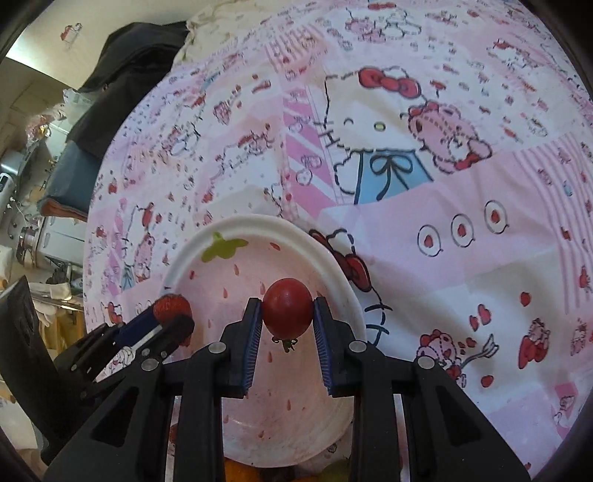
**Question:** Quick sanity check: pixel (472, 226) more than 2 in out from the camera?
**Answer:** Yes.

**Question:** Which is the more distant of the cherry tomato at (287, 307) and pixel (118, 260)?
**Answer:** pixel (118, 260)

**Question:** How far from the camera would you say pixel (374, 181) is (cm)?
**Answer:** 13.2

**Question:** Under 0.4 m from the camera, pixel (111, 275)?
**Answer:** Yes.

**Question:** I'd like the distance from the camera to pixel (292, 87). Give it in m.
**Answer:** 0.200

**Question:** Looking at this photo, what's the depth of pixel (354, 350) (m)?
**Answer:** 0.074

